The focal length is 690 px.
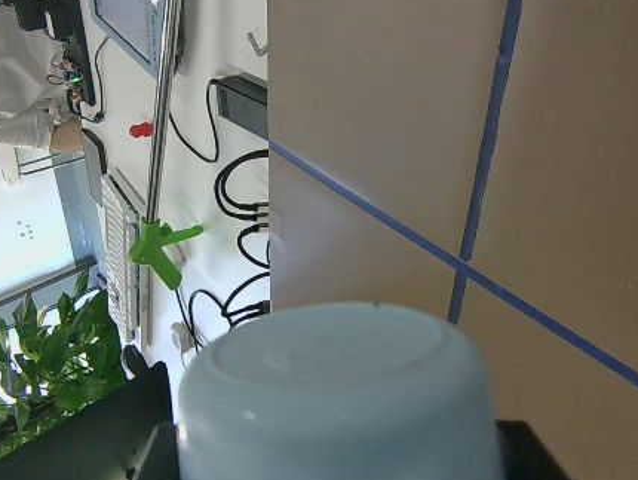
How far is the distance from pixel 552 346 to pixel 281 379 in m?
0.418

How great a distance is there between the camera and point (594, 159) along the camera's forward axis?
408mm

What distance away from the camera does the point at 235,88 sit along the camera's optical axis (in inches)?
30.38

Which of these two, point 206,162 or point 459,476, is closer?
point 459,476

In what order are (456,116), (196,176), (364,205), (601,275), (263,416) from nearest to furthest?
(263,416) < (601,275) < (456,116) < (364,205) < (196,176)

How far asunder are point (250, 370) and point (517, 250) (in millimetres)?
393

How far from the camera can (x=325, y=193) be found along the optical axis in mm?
627

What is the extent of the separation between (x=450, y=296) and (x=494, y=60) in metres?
0.199

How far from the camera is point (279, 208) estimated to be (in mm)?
698

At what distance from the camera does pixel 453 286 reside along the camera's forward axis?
1.793ft

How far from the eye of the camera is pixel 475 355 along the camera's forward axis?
12.2 centimetres

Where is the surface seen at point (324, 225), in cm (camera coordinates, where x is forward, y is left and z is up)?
(64.8, -0.5, 1.4)

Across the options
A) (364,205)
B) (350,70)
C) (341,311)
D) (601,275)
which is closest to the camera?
(341,311)

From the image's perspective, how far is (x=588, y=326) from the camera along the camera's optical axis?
46.1 cm

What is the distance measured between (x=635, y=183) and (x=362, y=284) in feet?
0.955

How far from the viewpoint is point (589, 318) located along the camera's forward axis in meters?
0.458

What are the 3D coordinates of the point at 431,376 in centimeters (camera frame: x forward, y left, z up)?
(11.2, -1.8, -2.2)

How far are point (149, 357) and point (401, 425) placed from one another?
1457 mm

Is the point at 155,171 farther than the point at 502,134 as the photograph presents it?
Yes

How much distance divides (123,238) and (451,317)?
814mm

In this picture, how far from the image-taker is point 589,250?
0.436m

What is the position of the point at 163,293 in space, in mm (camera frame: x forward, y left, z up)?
(1271, 287, -99)

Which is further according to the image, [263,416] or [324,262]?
[324,262]
